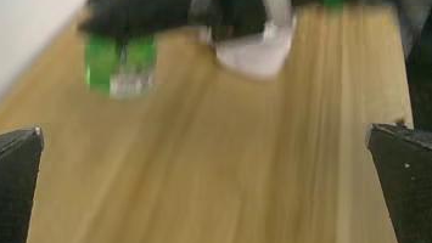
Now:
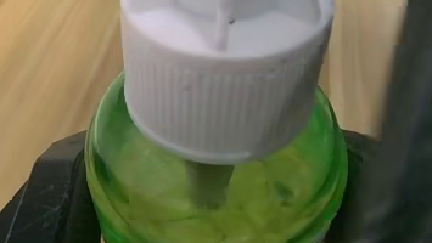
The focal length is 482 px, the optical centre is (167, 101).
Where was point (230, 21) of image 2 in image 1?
out of view
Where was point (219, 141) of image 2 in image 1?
out of view
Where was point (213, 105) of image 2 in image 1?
out of view
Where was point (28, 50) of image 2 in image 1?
hidden
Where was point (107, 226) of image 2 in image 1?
on the gripper
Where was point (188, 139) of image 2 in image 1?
out of view
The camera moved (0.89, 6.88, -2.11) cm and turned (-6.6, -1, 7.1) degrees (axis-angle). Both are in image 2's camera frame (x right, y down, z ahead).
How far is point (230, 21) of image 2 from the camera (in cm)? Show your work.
Match in image 1: out of view, so can't triangulate
Depth ~ 5.2 cm
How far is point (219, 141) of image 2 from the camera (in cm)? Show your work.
Match in image 1: out of view, so can't triangulate
Depth ~ 5.6 cm
